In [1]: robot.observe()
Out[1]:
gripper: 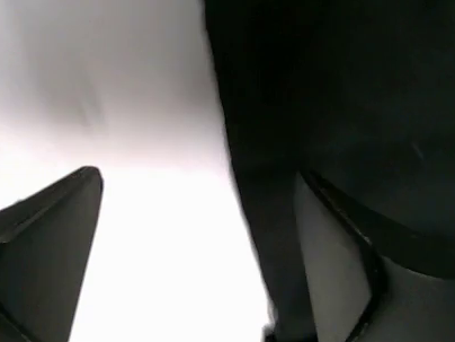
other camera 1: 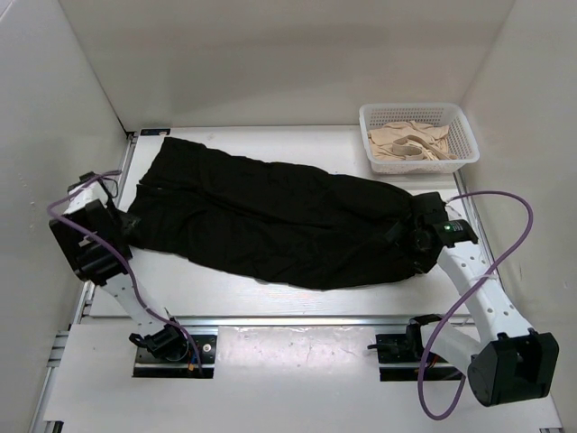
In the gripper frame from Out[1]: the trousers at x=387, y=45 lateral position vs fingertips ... Right 57 mm
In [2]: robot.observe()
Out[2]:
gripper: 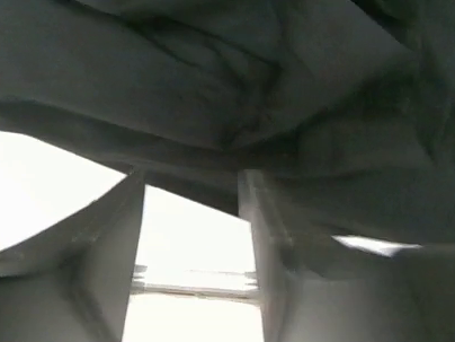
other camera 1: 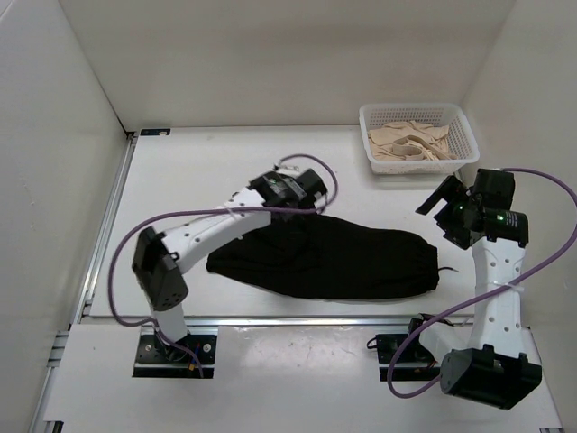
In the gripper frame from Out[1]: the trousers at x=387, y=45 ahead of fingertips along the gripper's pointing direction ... 20 mm
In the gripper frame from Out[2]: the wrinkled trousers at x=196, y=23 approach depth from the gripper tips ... 133 mm
